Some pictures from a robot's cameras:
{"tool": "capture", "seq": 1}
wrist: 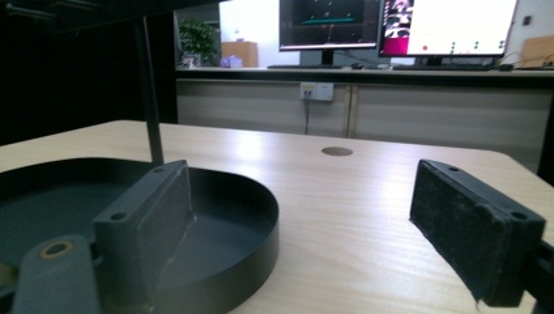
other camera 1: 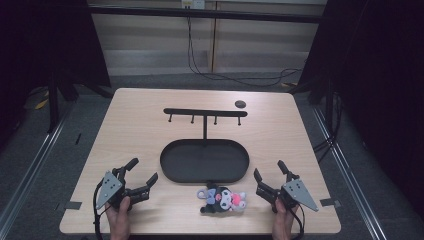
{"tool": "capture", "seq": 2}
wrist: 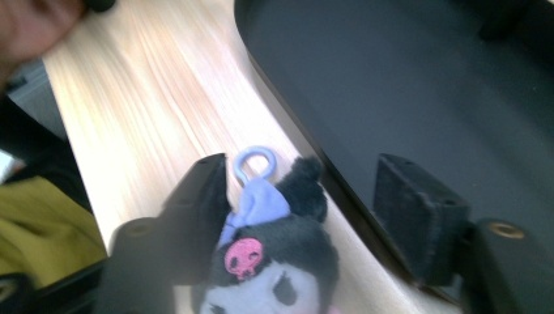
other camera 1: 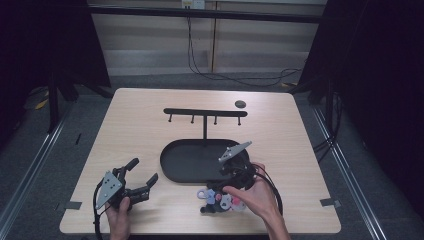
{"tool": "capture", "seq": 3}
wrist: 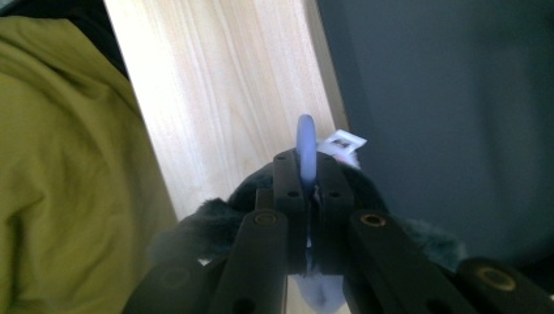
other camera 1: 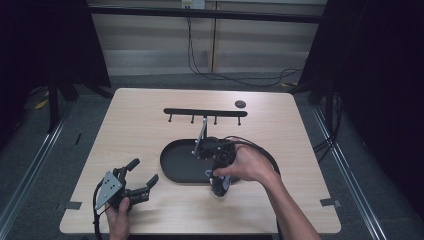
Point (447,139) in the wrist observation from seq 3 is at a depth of 19.5 centimetres.
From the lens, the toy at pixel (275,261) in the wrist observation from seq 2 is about 12.6 centimetres away.
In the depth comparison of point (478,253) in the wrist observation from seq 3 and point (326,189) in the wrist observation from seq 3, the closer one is point (326,189) in the wrist observation from seq 3.
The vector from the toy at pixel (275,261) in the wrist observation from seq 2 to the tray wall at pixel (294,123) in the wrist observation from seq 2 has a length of 9.7 centimetres.
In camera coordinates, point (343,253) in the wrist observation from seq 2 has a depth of 16.3 centimetres.
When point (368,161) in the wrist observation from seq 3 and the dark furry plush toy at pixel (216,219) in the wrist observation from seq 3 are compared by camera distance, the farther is point (368,161) in the wrist observation from seq 3.
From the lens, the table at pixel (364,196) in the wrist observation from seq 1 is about 30.0 centimetres away.
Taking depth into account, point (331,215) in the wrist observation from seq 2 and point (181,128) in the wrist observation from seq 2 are 12.1 centimetres apart.
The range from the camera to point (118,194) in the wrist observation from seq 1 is 29.7 centimetres.
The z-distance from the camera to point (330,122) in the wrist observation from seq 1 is 151.0 centimetres.
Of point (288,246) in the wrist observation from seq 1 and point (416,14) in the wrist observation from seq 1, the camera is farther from point (416,14) in the wrist observation from seq 1.
